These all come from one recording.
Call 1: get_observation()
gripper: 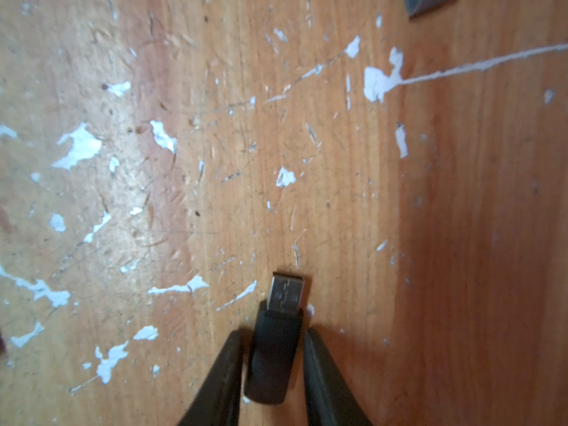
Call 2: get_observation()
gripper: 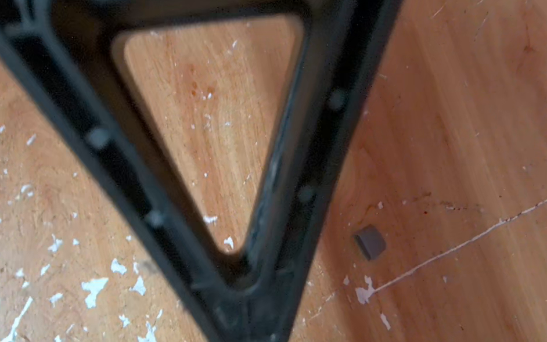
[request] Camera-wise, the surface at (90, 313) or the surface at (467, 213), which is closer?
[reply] the surface at (90, 313)
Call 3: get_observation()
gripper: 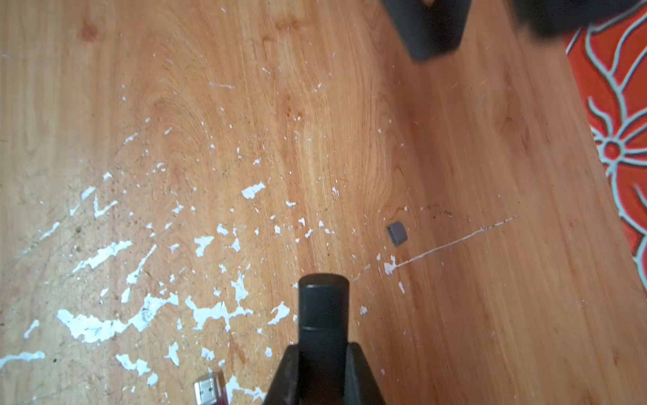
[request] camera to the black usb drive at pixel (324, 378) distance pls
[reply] roughly 9 centimeters
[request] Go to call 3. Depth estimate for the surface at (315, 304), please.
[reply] roughly 9 centimeters
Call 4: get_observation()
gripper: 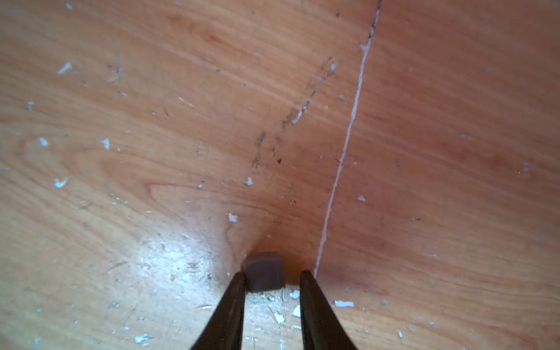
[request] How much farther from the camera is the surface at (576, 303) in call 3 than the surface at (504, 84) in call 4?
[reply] 21 centimeters
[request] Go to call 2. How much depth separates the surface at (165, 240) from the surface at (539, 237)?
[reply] roughly 23 centimeters
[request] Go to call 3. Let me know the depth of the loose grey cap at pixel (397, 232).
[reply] roughly 26 centimeters
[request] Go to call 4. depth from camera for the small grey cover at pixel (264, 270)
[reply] roughly 9 centimeters
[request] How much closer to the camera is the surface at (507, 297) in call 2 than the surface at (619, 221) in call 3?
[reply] 9 centimeters
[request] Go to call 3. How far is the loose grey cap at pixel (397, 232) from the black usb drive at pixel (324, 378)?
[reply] roughly 18 centimeters
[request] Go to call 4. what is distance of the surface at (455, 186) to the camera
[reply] roughly 10 centimeters
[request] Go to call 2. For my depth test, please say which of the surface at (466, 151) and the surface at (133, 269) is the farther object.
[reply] the surface at (466, 151)
